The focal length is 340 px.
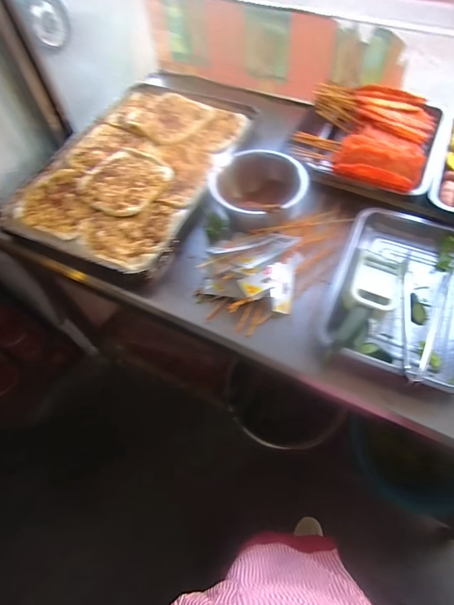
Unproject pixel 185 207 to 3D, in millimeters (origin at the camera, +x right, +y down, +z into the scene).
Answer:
(-90, -210, 786)

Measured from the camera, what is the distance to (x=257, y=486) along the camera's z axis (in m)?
1.323

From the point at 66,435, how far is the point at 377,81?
1.599 metres

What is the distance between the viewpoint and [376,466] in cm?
101.1

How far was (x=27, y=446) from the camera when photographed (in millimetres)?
1338

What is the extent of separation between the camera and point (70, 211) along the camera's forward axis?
802 mm

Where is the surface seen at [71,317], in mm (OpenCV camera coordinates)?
(-523, 53, 1179)

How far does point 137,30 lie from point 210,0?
0.944 feet

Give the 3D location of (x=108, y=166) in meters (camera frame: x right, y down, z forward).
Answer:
(-0.286, -0.329, 0.866)

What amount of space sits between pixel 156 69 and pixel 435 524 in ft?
5.647

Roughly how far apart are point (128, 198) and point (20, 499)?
124.6 centimetres

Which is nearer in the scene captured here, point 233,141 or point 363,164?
point 363,164

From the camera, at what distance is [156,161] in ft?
2.809

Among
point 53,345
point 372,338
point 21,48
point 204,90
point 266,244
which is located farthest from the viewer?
point 53,345

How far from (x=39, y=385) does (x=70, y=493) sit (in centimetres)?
46.0

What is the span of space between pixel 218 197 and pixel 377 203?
0.355m

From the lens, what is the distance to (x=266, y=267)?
2.164 feet

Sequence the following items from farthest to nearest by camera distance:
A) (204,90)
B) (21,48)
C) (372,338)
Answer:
1. (204,90)
2. (21,48)
3. (372,338)

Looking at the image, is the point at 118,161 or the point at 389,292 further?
the point at 118,161

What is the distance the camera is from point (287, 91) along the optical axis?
0.989 meters

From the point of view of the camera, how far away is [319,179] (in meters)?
0.780

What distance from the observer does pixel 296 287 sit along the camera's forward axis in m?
0.690

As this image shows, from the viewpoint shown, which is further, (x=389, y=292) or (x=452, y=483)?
(x=452, y=483)
